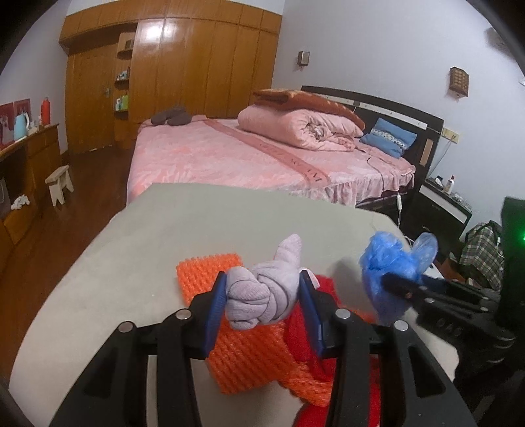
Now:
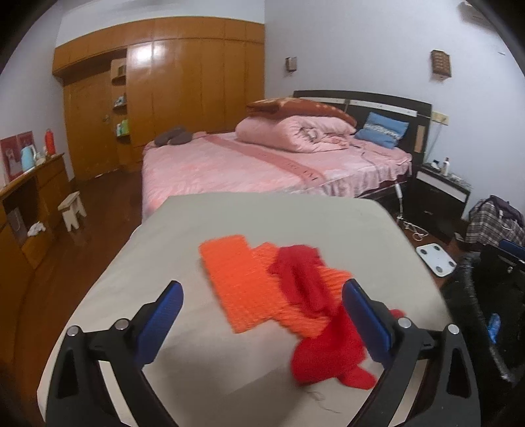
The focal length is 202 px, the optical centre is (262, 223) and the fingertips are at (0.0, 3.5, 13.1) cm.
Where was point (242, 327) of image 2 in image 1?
[236, 386]
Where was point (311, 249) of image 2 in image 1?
[326, 280]
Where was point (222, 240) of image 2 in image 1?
[210, 261]
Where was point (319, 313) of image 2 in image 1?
[332, 376]
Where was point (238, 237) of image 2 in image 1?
[231, 257]
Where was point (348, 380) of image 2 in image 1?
out of view
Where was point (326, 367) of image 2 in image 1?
out of view
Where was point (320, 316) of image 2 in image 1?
[332, 379]
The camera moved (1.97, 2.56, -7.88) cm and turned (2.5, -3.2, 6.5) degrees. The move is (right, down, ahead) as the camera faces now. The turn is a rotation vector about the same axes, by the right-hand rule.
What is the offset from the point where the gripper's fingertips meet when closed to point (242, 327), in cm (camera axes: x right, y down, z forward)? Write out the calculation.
Match in image 1: (236, 386)
Lens distortion: too large to triangulate
Depth by eye: about 19.2 cm
Right of the camera: about -2.1 cm
Down from the camera: about 11.0 cm
From the fingertips = (right, down, depth) - fingertips = (-2.1, 11.0, 19.2) - (0.0, 3.5, 13.1) = (-2.1, 7.5, 6.1) cm
If I closed now, would that point be between the fingertips? no
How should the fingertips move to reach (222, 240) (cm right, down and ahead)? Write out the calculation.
Match in image 1: (210, 261)
Lens distortion: small
Corrected for the turn = (210, 261) rotated by (-2.5, 3.2, -6.5) degrees = (227, 275)
Parallax in y = 275 - 240 = 35 px
Pixels from centre = 275 - 223 = 52 px
Depth = (focal length * move down - pixels from centre * move ahead) / parallax = (202 * 2.56 - 52 * (-7.88)) / 35 = (517.12 - (-409.76)) / 35 = 926.88 / 35 = 26.5 cm
Right of the camera = (x - centre x) * depth / focal length = (222 - 262) * 26.5 / 202 = -5.2 cm
Down from the camera = (y - centre y) * depth / focal length = (240 - 223) * 26.5 / 202 = 2.2 cm
From the fingertips = (right, down, depth) - fingertips = (-5.2, 2.2, 26.5) - (0.0, 3.5, 13.1) = (-5.2, -1.3, 13.4) cm
If I closed now, would that point be between the fingertips? no
